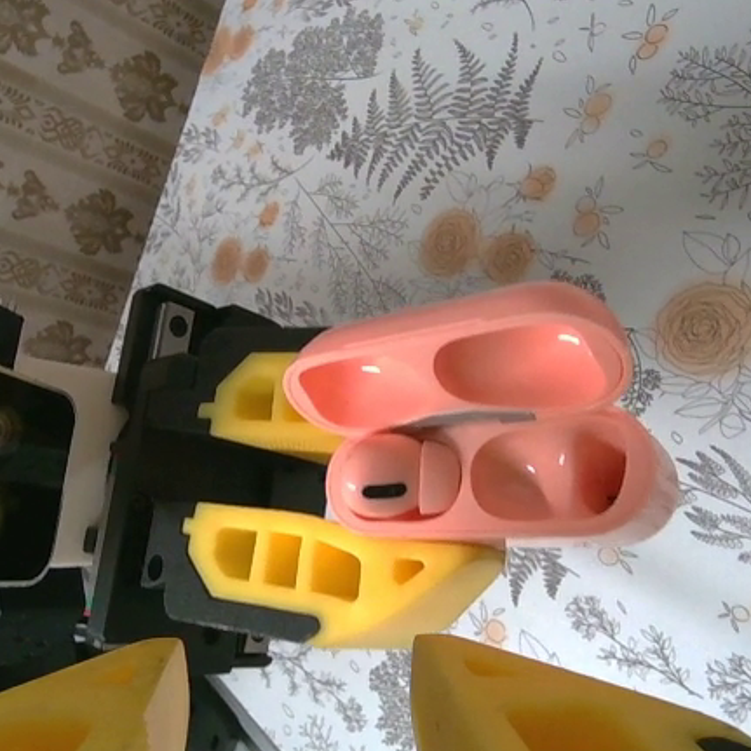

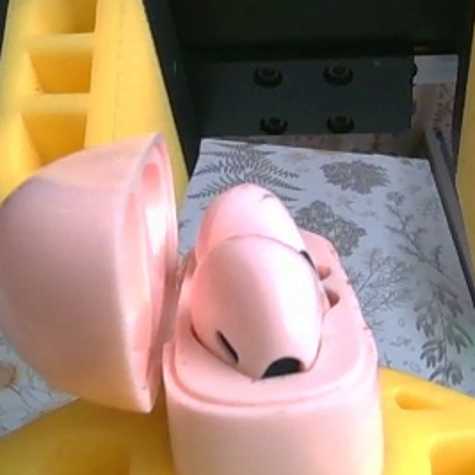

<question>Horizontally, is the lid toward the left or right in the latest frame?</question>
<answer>Left.</answer>
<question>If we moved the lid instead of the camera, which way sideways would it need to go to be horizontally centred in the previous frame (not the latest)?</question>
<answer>Left.</answer>
